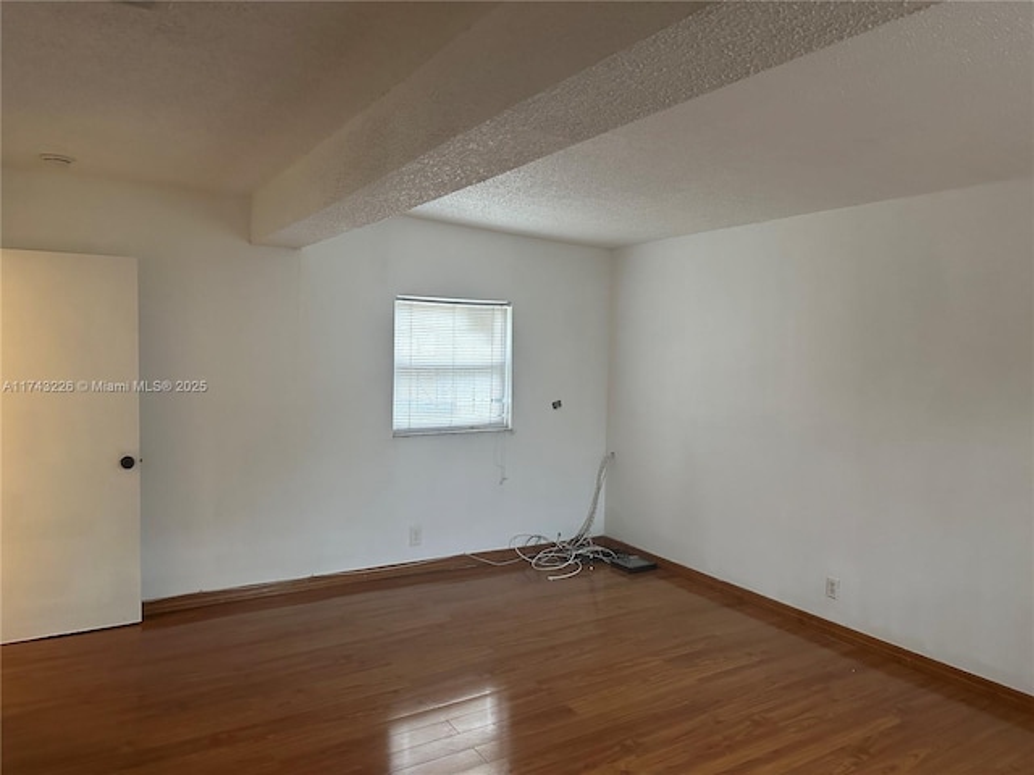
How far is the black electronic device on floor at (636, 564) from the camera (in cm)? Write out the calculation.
Opposite edges: (609, 561), (657, 567)
Real size ≈ 33.5 cm
Size in the image = sqrt((657 - 609)^2 + (567 - 561)^2) = 48 px
Focal length ≈ 700 px
Distance = focal length * real size / size in the image = 700 * 33.5 / 48 = 488.5 cm
